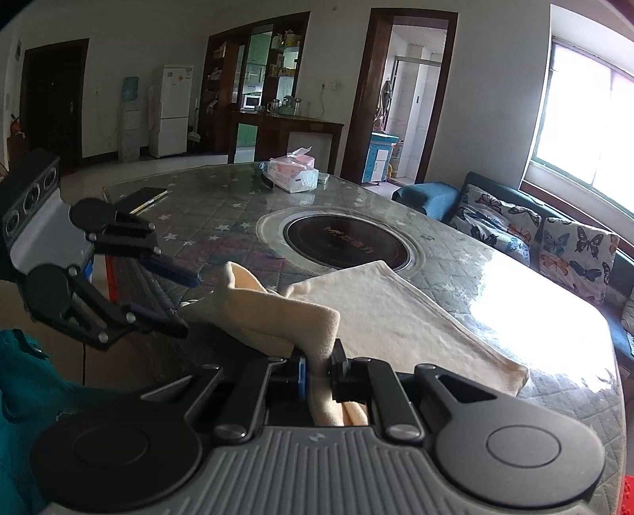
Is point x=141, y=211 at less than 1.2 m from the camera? Yes
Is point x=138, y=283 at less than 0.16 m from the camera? No
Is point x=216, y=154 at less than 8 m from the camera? Yes
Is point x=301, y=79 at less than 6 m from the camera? Yes
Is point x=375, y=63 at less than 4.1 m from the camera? Yes
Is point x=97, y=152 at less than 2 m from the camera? No
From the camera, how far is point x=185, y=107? 3.46 m
